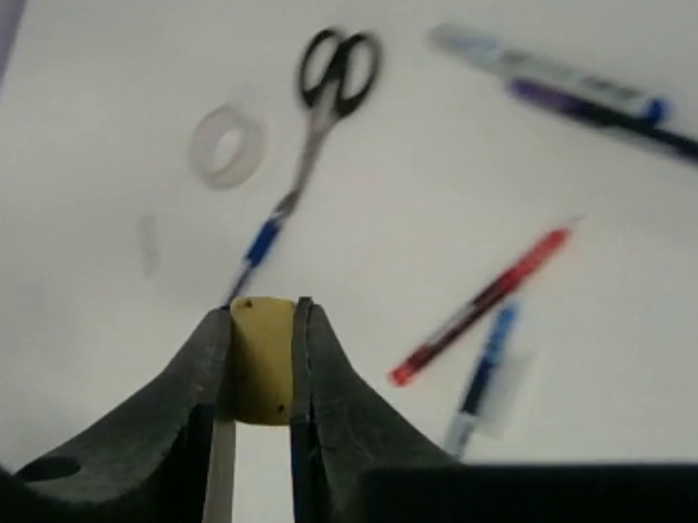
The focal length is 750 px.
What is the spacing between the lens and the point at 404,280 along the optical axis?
40.3cm

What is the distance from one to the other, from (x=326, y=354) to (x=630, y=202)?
262 mm

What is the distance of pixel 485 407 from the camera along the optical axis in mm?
365

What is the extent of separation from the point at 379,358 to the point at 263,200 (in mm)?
131

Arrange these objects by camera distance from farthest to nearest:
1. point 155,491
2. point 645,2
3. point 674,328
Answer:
1. point 645,2
2. point 674,328
3. point 155,491

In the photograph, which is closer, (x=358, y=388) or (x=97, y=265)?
(x=358, y=388)

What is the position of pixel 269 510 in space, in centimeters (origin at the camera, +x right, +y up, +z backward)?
(-4.6, -14.2, -43.5)

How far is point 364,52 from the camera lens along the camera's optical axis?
17.32 inches

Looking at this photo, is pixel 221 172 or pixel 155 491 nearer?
pixel 155 491

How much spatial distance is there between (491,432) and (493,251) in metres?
0.09

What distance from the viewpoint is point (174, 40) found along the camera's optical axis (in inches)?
21.58

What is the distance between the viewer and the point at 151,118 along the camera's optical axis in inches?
21.65

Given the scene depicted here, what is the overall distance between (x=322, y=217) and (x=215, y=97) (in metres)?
0.14

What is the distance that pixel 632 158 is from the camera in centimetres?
34.3

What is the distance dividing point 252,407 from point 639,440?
0.24 m

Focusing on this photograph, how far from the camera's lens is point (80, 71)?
616 millimetres

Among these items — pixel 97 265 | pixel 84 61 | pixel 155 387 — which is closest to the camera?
pixel 155 387

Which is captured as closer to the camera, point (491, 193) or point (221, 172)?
point (491, 193)

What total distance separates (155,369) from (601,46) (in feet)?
1.12

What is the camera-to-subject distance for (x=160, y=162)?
536 mm

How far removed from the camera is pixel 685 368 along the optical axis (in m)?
0.32

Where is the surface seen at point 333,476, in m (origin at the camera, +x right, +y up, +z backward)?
(-0.001, -0.019, -0.067)

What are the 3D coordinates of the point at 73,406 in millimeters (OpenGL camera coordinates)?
(-208, -109, -556)
